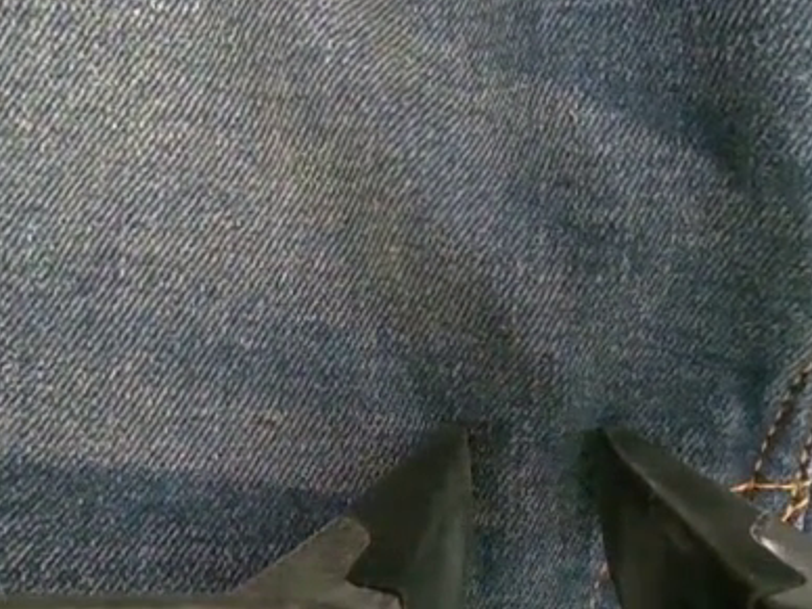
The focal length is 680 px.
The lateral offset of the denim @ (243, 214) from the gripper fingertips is 4.0 cm to the left.
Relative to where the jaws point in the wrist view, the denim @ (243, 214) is 4.1 cm up.
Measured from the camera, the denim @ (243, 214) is 9.0 cm away.
